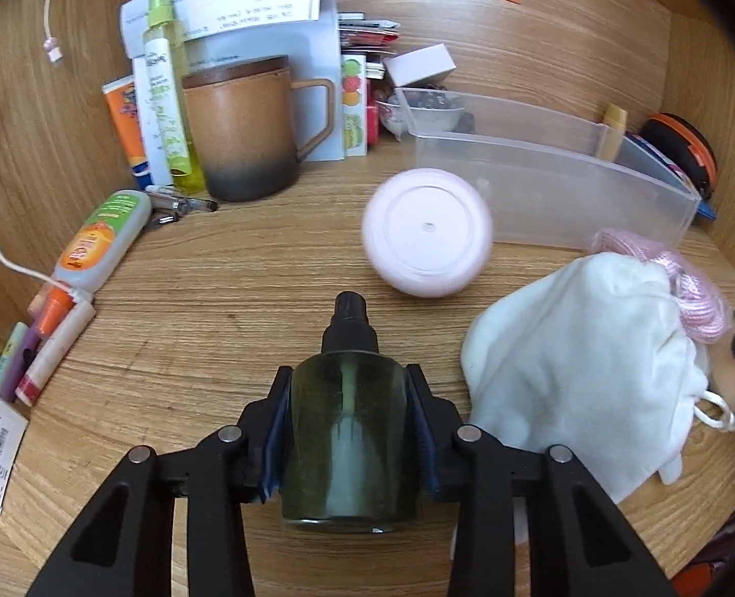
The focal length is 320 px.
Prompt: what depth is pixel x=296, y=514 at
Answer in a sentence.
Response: Pixel x=296, y=514 sits 63 millimetres from the camera.

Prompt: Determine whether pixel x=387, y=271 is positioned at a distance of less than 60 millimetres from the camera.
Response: no

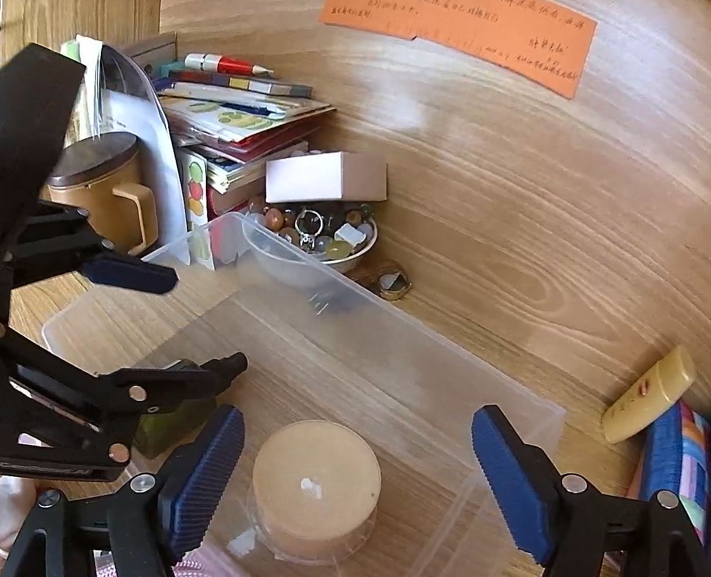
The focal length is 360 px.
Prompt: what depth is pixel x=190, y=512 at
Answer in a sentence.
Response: Pixel x=190, y=512 sits 64 millimetres from the camera.

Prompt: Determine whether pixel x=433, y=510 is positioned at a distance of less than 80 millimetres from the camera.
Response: no

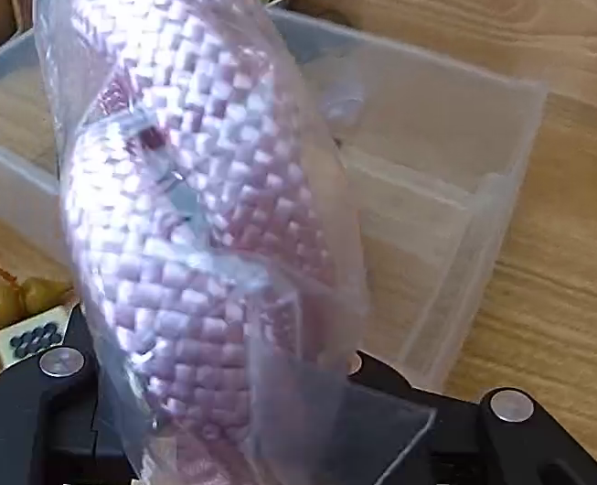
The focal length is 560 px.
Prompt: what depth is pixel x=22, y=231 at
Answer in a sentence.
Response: Pixel x=22, y=231 sits 265 millimetres from the camera.

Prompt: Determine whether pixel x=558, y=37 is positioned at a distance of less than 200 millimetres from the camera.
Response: no

